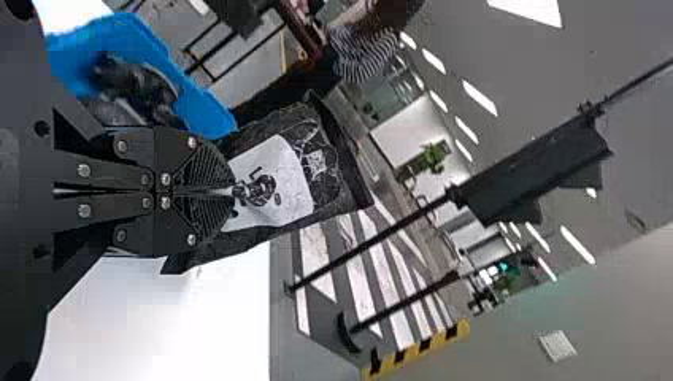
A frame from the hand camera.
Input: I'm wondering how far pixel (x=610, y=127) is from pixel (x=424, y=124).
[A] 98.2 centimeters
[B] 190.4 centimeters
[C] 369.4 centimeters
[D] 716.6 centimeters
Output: C
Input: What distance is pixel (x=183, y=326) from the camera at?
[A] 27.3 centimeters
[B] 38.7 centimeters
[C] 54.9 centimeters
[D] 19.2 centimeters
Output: B
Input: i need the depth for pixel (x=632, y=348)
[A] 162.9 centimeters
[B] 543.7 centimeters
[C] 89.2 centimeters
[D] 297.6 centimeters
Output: A
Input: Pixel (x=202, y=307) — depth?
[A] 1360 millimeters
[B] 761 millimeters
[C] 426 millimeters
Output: C
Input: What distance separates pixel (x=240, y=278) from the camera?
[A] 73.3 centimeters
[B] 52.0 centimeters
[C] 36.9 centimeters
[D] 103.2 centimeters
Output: B
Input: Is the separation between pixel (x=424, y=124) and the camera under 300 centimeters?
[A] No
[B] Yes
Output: A
